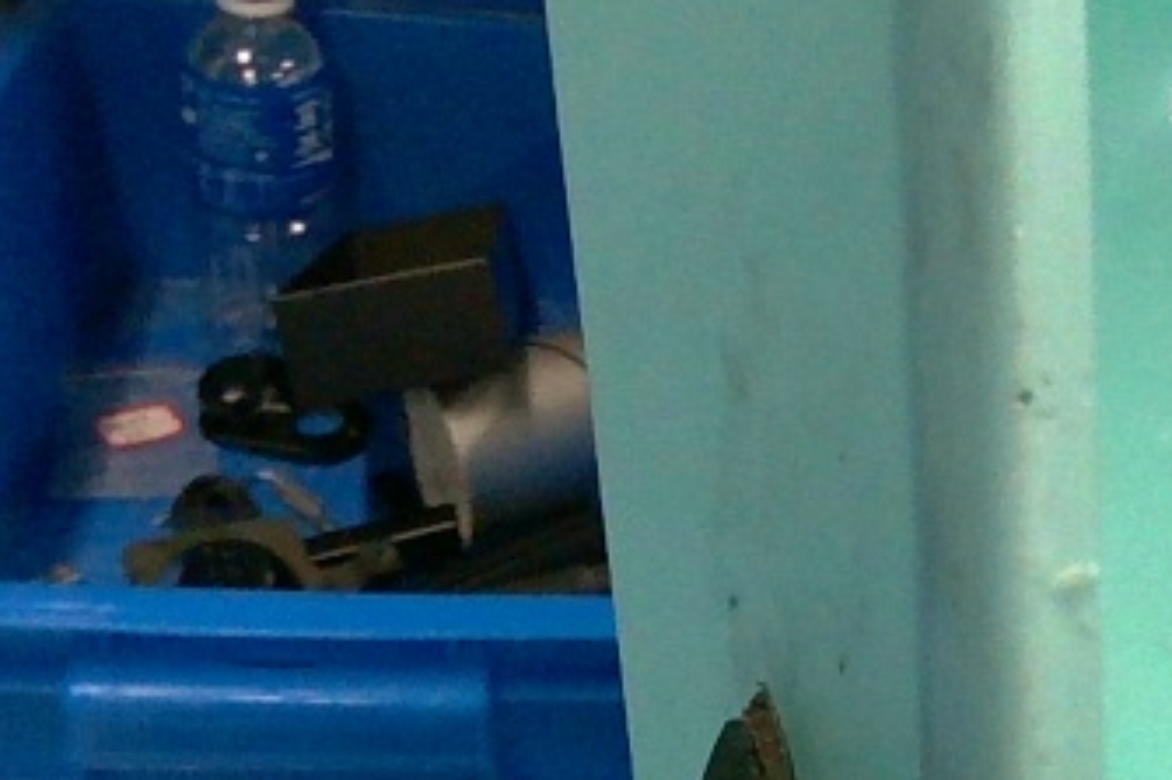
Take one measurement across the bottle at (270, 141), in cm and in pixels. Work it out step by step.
Actual size: about 6.0 cm
Edges: (194, 150), (333, 135)
Apparent size = sqrt((333 - 194)^2 + (150 - 135)^2) = 140 px
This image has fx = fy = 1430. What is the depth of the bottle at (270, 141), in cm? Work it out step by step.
Depth = focal length * actual size / apparent size = 1430 * 6.0 / 140 = 61.3 cm
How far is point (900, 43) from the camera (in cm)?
6.4
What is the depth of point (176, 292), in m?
0.707
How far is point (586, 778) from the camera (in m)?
0.387
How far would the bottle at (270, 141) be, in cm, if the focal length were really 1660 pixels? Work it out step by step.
Depth = focal length * actual size / apparent size = 1660 * 6.0 / 140 = 71.1 cm
